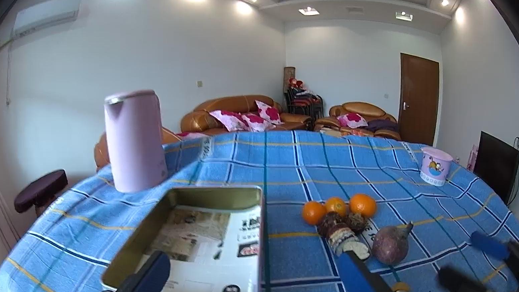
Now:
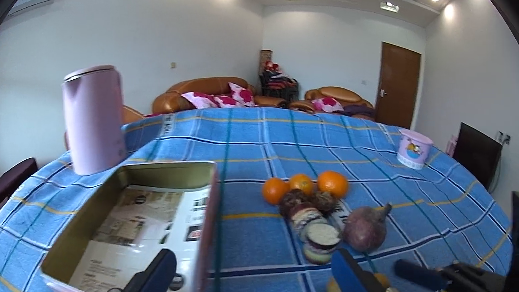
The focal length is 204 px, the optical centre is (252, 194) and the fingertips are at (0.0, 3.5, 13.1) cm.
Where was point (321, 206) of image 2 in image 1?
[353, 226]
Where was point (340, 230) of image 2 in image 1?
[370, 246]
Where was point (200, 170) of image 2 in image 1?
[245, 193]
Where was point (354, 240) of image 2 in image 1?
[381, 255]
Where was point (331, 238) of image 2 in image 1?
[362, 253]
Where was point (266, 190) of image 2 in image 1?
[306, 213]
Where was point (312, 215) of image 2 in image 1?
[347, 234]
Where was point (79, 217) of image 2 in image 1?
[136, 234]
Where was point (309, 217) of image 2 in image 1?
[344, 236]
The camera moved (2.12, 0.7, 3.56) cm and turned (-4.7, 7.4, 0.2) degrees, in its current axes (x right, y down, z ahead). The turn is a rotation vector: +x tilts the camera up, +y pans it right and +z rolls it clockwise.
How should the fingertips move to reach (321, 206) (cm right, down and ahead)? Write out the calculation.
In image 1: (353, 226)
Lens distortion: too large to triangulate
Depth by eye ≈ 23.4 cm
Right of the camera ≈ 8.2 cm
Down from the camera ≈ 1.5 cm
Offset = (right, down, depth) - fingertips = (8.2, 1.5, 23.4) - (0.0, 3.5, 13.1) = (8.2, -2.0, 10.3) cm
Would the fingertips close on that exact spot? no
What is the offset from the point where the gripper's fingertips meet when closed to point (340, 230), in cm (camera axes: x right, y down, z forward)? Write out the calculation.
In image 1: (370, 246)
Lens distortion: too large to triangulate
Depth by eye ≈ 22.1 cm
Right of the camera ≈ 10.3 cm
Down from the camera ≈ 4.2 cm
Offset = (right, down, depth) - fingertips = (10.3, 4.2, 22.1) - (0.0, 3.5, 13.1) = (10.3, 0.7, 9.0) cm
Would the fingertips close on that exact spot? no
